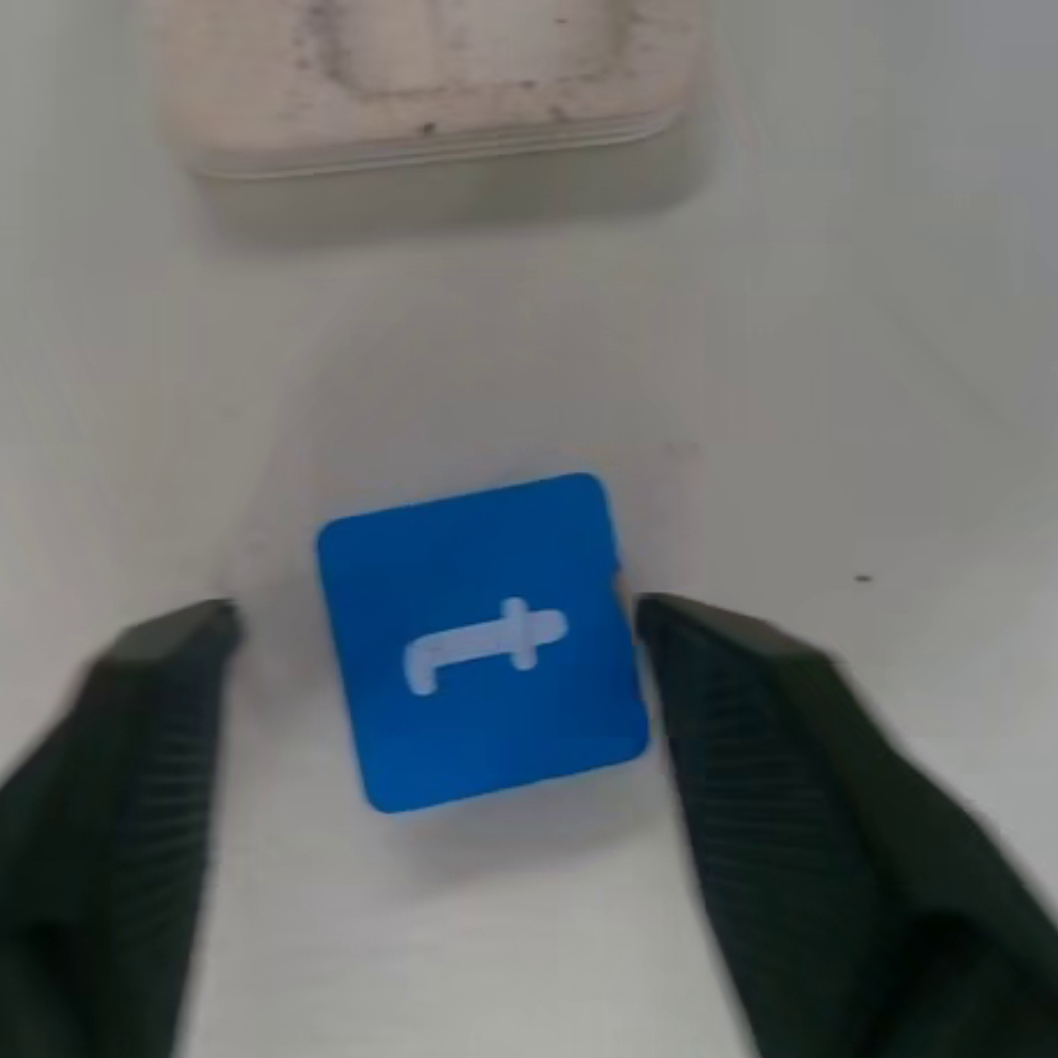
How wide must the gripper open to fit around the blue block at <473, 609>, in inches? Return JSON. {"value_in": 1.2}
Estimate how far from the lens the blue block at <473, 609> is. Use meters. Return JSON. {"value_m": 0.100}
